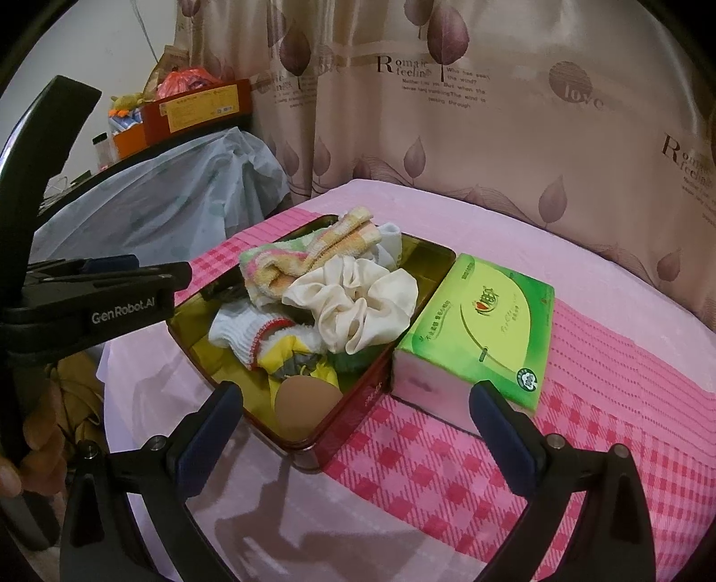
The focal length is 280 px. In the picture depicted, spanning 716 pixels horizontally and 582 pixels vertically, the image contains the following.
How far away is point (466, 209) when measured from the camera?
0.46m

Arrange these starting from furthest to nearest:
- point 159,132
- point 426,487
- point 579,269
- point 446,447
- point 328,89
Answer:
point 159,132, point 328,89, point 579,269, point 446,447, point 426,487

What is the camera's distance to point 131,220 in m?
0.53

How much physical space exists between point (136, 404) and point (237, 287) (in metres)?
0.15

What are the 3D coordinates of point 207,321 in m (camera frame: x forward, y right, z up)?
(0.239, -0.145, -0.018)

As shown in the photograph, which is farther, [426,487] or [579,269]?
[579,269]

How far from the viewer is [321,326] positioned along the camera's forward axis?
175 mm

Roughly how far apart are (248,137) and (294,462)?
0.91 m

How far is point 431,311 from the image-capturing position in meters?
0.18

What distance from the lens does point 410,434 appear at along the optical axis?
176 millimetres

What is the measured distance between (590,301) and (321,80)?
23.79 inches

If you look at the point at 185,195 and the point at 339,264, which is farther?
the point at 185,195

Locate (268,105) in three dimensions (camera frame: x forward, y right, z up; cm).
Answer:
(64.3, -26.6, 59.4)

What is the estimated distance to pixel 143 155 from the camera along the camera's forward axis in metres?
0.49

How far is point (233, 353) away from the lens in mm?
228

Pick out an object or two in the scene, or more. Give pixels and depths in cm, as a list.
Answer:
- tin [358,399]: 15.9 cm

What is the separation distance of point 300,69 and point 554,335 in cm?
69.8

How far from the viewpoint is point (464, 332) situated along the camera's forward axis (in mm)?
162
